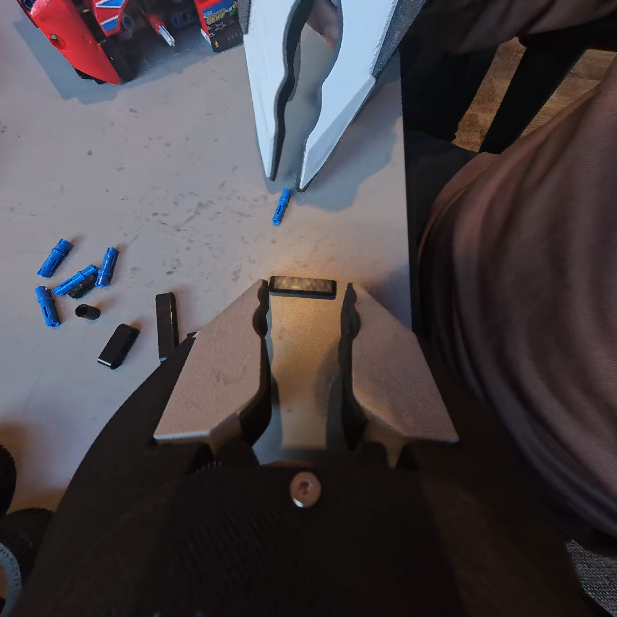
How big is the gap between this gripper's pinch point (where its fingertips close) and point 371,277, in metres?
0.040

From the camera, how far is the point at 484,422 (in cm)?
6.6

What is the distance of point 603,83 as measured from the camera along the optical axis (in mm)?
144

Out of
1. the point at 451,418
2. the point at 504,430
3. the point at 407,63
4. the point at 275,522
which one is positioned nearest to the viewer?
the point at 275,522

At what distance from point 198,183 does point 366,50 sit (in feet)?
0.383

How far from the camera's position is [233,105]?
0.612ft

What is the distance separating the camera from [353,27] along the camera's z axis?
0.117 meters

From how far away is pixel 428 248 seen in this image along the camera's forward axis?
25.6cm

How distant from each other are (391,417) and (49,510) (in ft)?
0.546

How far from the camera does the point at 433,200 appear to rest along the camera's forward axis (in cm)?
27.8

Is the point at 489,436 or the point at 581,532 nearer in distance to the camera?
the point at 489,436

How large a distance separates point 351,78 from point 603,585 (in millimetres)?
1269

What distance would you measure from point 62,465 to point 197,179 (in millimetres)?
174

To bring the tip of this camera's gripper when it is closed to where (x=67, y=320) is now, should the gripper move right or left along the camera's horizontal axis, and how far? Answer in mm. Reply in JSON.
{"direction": "left", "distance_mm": 134}

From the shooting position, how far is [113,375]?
138mm

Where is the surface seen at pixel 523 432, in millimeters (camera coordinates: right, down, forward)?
(142, 82, 172)

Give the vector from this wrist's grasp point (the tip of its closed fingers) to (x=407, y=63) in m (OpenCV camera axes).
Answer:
(0.244, -0.589, 0.485)

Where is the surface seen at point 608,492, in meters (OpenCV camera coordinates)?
(0.168, 0.104, 0.146)

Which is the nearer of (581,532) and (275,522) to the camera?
(275,522)

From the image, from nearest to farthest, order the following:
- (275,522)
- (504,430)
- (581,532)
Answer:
1. (275,522)
2. (504,430)
3. (581,532)

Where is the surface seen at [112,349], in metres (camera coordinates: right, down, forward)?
(-0.102, 0.021, 0.135)

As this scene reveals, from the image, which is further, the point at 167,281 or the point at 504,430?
the point at 504,430

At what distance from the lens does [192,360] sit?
84 mm

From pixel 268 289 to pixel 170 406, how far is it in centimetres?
8.2

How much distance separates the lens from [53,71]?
7.30 inches

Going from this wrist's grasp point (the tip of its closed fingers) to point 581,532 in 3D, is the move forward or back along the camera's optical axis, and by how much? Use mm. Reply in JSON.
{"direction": "forward", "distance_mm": 60}

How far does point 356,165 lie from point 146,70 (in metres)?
0.170
